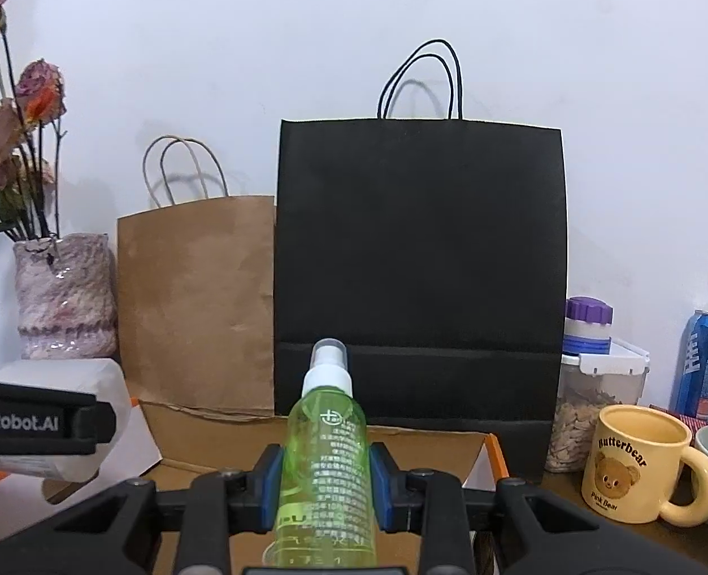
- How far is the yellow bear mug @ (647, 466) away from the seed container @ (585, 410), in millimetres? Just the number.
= 99
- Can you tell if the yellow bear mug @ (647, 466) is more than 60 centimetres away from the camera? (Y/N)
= N
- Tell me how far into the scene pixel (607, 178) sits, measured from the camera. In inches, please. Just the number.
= 17.1
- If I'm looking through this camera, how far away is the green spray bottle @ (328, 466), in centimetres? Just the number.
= 11.6
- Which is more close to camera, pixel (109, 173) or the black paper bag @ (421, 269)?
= black paper bag @ (421, 269)
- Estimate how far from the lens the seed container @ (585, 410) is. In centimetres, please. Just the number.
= 34.8
